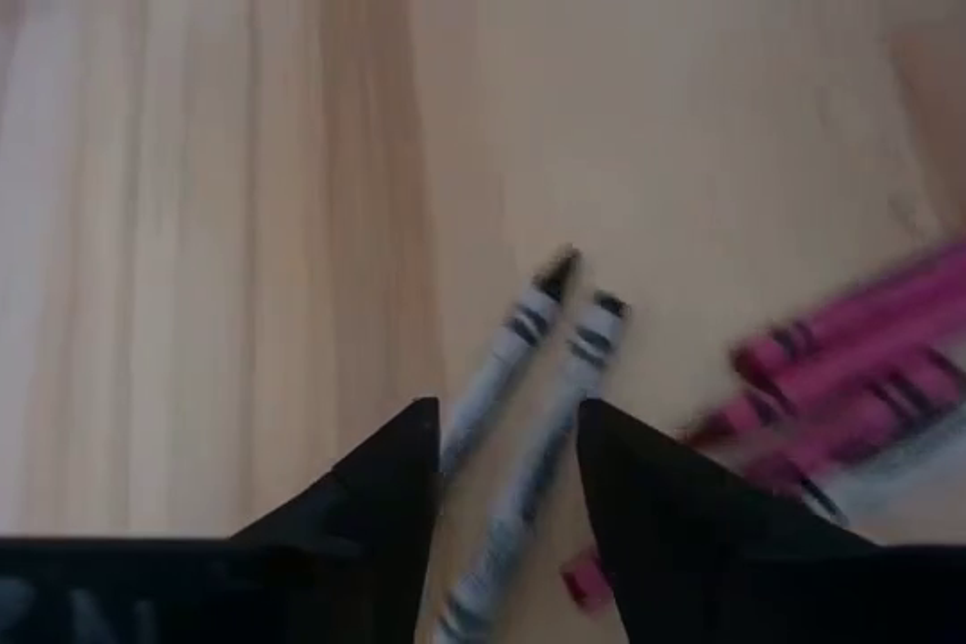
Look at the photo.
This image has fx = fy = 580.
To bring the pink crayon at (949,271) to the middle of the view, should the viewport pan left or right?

right

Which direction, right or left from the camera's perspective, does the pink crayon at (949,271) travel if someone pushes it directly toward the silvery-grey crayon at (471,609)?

left

